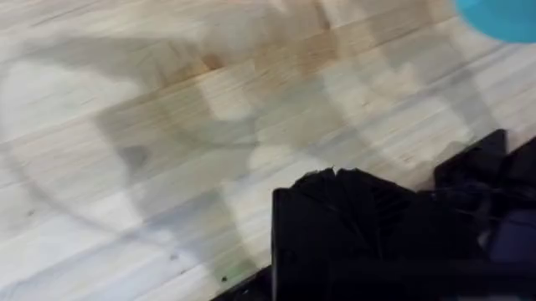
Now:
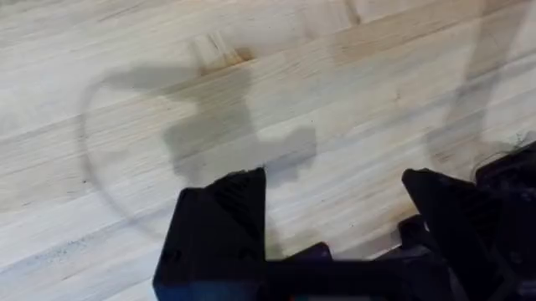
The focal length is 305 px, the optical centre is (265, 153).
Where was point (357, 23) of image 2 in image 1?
[326, 29]
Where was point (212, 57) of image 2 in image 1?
[175, 66]
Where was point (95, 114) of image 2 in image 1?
[37, 136]
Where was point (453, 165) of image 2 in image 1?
[414, 165]
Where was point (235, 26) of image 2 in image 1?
[201, 31]
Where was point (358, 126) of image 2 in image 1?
[330, 133]
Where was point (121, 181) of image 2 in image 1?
[75, 211]
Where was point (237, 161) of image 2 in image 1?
[208, 178]
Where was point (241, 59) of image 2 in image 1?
[208, 68]
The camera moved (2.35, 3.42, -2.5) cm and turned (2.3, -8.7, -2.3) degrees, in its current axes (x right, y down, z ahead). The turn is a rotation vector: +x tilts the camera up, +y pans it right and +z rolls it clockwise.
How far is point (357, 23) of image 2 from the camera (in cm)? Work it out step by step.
In image 1: (326, 29)
Lens distortion: small
With the camera's turn undone = (326, 29) rotated by (-2.3, 8.7, 2.3) degrees = (380, 41)
Parallax in x = 380 − 357 = 23 px
Pixels from centre = 380 − 265 = 115 px
Depth = (focal length × move right − pixels from centre × move ahead) ÷ parallax = (305 × 2.35 − 115 × (-2.5)) ÷ 23 = (716.75 − (-287.5)) ÷ 23 = 1004.25 ÷ 23 = 43.7 cm
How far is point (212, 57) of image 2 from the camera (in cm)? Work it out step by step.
In image 1: (175, 66)
Lens distortion: small
With the camera's turn undone = (175, 66) rotated by (-2.3, 8.7, 2.3) degrees = (227, 79)
Parallax in y = 79 − 57 = 22 px
Pixels from centre = 79 − 153 = -74 px
Depth = (focal length × move down − pixels from centre × move ahead) ÷ parallax = (305 × 3.42 − (-74) × (-2.5)) ÷ 22 = (1043.1 − 185) ÷ 22 = 858.1 ÷ 22 = 39.0 cm
